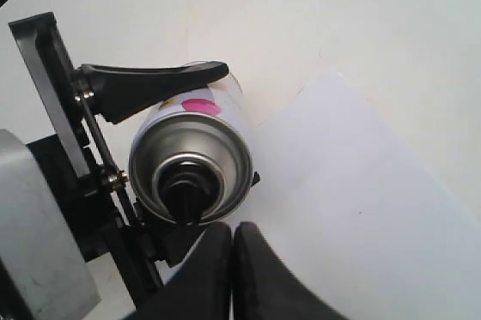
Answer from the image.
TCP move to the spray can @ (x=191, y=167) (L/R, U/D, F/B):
2 cm to the left, 0 cm up, 8 cm forward.
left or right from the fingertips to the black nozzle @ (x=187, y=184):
Left.
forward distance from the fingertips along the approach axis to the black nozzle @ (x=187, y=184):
7 cm.
